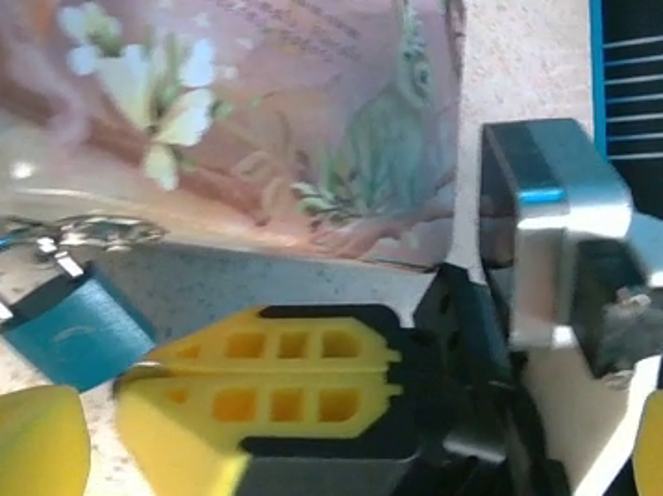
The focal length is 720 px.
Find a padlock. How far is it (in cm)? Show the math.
Pixel: (76, 328)
Endpoints: (15, 350), (96, 269)
Size in pixels = √((96 − 15)² + (350 − 269)²) = 115 px
True size ≈ 2.5 cm
Depth = focal length × true size ÷ size in pixels = 720 × 2.5 ÷ 115 = 15.7 cm
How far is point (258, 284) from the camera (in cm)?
27.9
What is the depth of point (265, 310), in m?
0.195
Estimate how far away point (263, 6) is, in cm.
16.3
